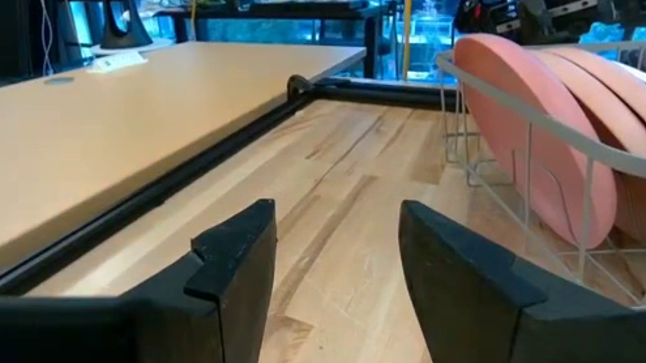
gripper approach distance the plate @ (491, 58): 27.2 cm
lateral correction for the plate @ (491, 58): right: 15.9 cm
